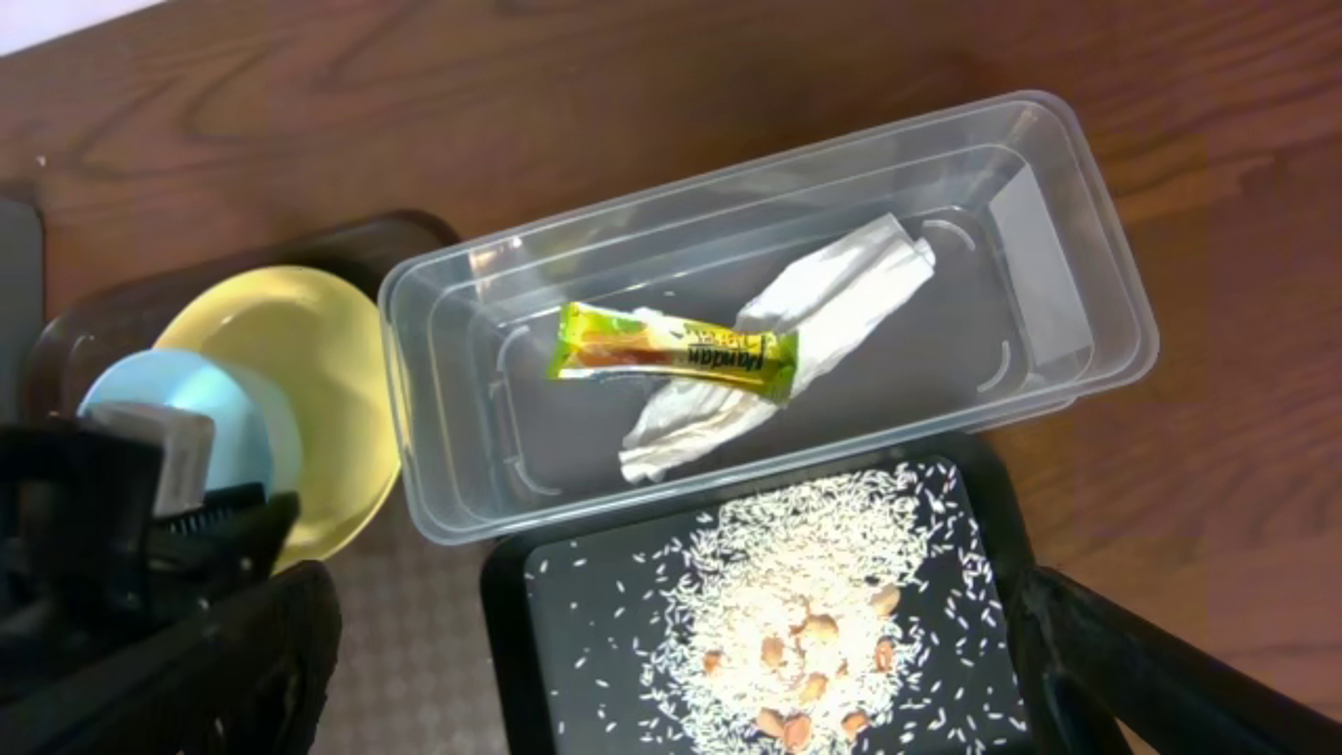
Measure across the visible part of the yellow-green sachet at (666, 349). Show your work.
Real size ≈ 13.0 cm
Opposite edges: (557, 339), (795, 362)
Apparent size = √((795 − 557)² + (362 − 339)²) = 239 px
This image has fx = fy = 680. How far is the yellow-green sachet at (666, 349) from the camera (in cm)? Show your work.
Depth = focal length × real size / apparent size = 680 × 13.0 / 239 = 37.0 cm
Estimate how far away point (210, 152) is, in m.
0.465
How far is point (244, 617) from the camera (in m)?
0.076
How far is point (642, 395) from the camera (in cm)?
38.5
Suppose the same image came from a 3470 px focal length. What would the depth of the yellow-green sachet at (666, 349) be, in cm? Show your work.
Depth = focal length × real size / apparent size = 3470 × 13.0 / 239 = 188.7 cm
